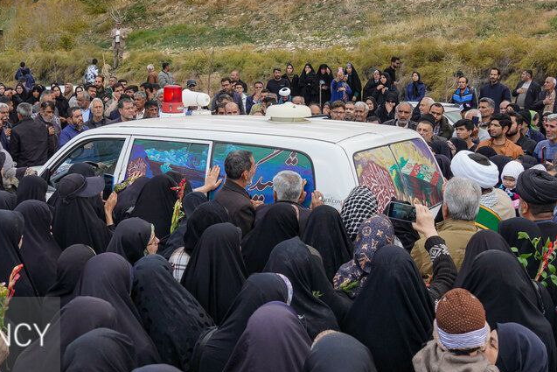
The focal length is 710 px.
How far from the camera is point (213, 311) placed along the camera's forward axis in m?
3.76

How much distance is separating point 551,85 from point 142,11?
105ft

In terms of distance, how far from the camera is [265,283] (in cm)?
303

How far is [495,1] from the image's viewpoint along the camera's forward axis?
29141 mm

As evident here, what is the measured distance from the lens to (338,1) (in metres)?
33.8

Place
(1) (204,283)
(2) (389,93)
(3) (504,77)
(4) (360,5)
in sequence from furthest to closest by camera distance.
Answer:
(4) (360,5)
(3) (504,77)
(2) (389,93)
(1) (204,283)

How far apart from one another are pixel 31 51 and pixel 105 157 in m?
31.2

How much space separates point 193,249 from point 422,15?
87.6 feet

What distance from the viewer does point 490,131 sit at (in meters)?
7.14

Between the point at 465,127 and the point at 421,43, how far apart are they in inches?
455

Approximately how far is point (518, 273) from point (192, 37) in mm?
32640

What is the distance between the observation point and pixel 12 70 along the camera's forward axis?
96.3 feet

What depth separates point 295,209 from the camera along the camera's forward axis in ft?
13.9

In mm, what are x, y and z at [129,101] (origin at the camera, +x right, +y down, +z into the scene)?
(-2237, -1276, 10447)

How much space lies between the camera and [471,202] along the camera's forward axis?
4092 mm

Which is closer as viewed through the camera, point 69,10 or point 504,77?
point 504,77

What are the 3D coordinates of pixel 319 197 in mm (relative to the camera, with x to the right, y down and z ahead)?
(258, 68, 4577)

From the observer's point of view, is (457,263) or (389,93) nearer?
(457,263)

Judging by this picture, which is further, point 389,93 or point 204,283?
point 389,93

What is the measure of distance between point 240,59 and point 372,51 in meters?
5.19

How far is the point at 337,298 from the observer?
3537mm

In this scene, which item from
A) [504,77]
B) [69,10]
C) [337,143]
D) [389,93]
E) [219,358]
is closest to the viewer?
[219,358]

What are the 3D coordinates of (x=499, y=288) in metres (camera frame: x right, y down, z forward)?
(0.96, 0.44, 3.22)
